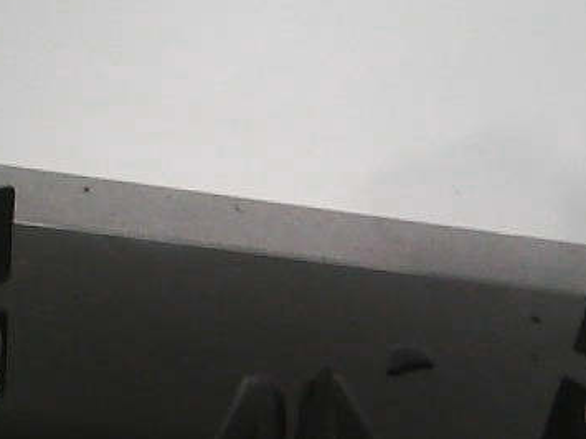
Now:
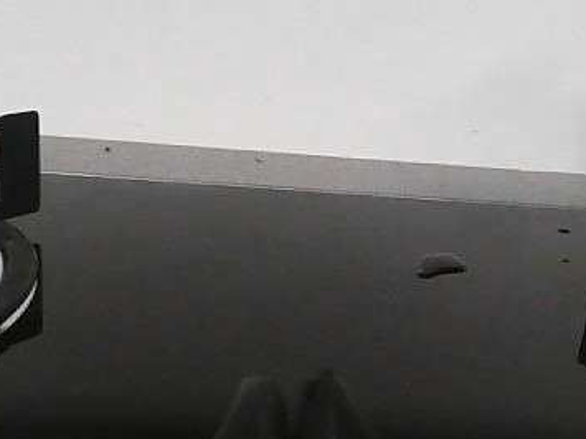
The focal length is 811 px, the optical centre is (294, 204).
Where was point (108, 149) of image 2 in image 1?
[87, 189]
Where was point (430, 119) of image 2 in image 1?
[413, 178]
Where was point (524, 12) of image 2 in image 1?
[515, 81]
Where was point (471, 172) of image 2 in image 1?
[450, 235]
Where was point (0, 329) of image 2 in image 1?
out of view
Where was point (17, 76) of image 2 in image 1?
out of view
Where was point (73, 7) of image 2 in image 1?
[60, 45]
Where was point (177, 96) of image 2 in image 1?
[161, 139]
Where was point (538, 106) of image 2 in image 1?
[522, 173]
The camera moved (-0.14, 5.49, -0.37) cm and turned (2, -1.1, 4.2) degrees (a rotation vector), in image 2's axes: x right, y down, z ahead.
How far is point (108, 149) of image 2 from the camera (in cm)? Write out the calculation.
Match in image 1: (87, 189)
Lens distortion: small
Corrected for the turn = (87, 189) rotated by (-2, 1.1, -4.2) degrees = (104, 232)
Disparity in y = 232 − 149 = 83 px
Pixels from centre = 232 − 204 = 28 px
Depth = (focal length × move down − pixels from centre × move ahead) / disparity = (811 × 5.49 − 28 × (-0.37)) / 83 = (4452.39 − (-10.36)) / 83 = 4462.75 / 83 = 53.8 cm
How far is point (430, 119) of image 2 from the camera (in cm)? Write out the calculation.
Match in image 1: (413, 178)
Lens distortion: small
Corrected for the turn = (413, 178) rotated by (-2, 1.1, -4.2) degrees = (428, 197)
Disparity in y = 197 − 119 = 78 px
Pixels from centre = 197 − 204 = -7 px
Depth = (focal length × move down − pixels from centre × move ahead) / disparity = (811 × 5.49 − (-7) × (-0.37)) / 78 = (4452.39 − 2.59) / 78 = 4449.8 / 78 = 57.0 cm
